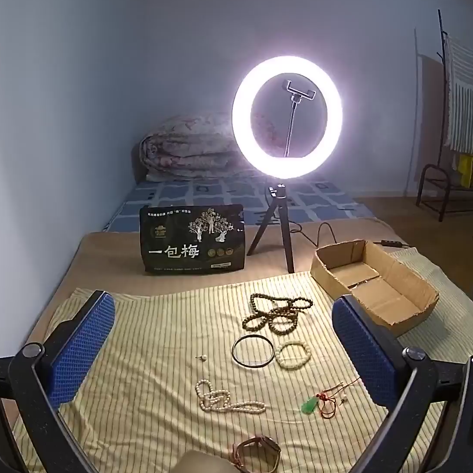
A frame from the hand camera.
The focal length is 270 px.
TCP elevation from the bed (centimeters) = 27.1
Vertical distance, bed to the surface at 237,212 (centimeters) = 12.8
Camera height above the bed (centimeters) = 35.5
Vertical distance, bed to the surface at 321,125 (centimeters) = 32.6
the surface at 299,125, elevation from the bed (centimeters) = 32.3
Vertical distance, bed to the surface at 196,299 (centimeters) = 0.0
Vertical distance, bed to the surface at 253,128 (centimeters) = 31.7
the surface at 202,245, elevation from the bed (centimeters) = 6.7
